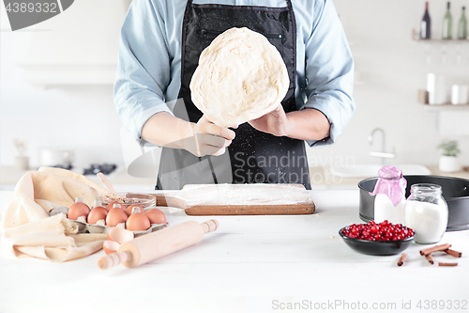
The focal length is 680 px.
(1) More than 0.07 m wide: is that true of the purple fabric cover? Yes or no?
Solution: yes
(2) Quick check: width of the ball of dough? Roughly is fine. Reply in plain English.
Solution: Side to side, the width of the ball of dough is about 0.3 m.
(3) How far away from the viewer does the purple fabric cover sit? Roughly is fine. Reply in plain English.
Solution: Looking through the camera, the purple fabric cover is about 1.7 m away.
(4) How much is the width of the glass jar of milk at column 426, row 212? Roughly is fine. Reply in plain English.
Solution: For the glass jar of milk at column 426, row 212, the width is 0.1 m.
